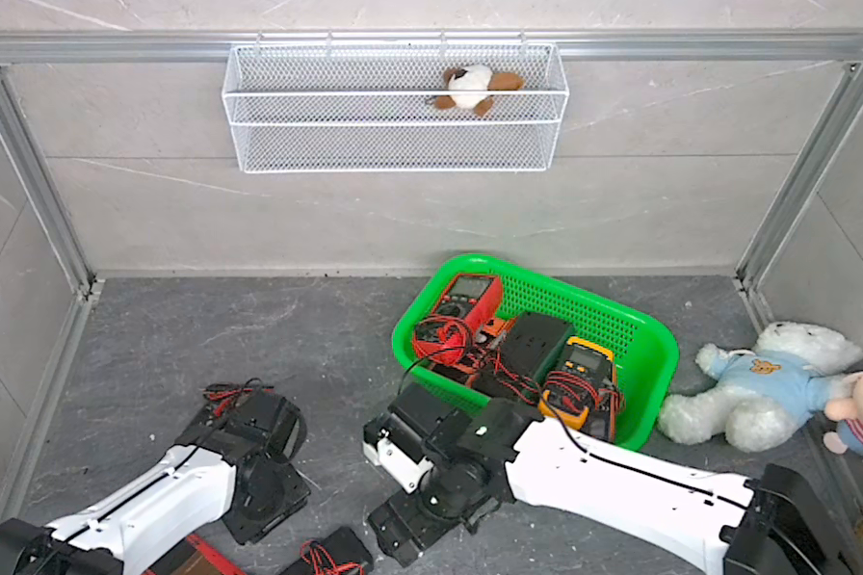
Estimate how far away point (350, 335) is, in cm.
114.2
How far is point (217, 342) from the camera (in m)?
1.139
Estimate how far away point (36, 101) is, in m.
1.013
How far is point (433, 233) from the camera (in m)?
1.190
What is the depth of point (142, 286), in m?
1.215
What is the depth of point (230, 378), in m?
1.094
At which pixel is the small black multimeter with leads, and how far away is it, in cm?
(326, 568), 85.5 cm
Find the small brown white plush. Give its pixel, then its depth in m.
(466, 87), 0.884 m
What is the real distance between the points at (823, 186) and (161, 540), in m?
1.083
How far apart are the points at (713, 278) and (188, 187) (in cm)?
91.3
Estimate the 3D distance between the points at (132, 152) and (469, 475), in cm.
77.3
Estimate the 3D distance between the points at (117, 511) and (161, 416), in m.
0.544
